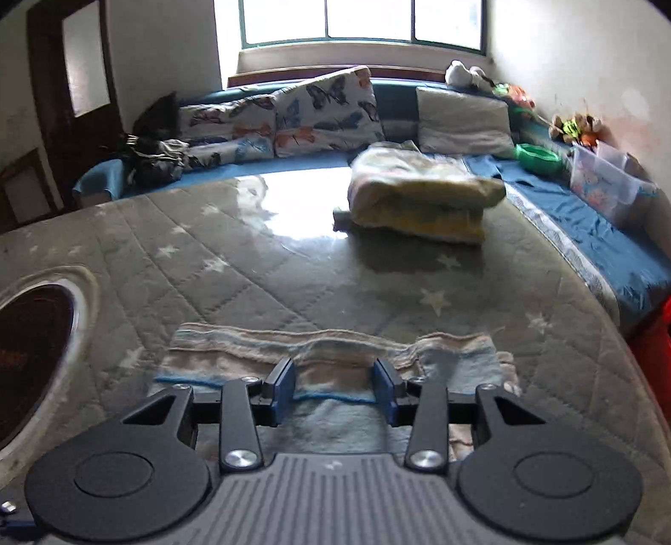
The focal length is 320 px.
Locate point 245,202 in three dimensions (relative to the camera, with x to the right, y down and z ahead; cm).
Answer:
(-11.3, -8.9, 37.9)

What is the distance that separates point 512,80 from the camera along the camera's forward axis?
1.86 m

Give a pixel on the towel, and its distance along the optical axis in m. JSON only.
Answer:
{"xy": [334, 349], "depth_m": 0.160}

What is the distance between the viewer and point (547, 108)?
1560mm

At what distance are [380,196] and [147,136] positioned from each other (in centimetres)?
173.2

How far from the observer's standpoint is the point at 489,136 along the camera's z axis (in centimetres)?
155.4

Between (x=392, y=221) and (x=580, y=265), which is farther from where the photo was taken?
(x=580, y=265)

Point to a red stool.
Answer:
(657, 349)

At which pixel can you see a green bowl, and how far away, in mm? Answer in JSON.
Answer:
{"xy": [540, 157], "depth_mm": 1293}

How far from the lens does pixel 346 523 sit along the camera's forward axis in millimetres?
40

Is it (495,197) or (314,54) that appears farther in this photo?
(314,54)

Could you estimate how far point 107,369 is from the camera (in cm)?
18.3

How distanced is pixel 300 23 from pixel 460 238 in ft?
8.79

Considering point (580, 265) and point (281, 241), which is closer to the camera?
point (281, 241)

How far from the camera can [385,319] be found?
21.8 cm

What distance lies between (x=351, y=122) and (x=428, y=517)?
1792 mm

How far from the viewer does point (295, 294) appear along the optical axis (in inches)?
9.54

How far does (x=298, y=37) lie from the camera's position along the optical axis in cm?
206.4

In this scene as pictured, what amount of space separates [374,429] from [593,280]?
964 millimetres

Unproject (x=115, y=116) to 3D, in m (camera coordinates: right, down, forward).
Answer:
(-1.548, -1.133, 1.628)

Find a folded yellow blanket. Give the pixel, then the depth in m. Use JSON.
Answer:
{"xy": [419, 200], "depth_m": 0.281}
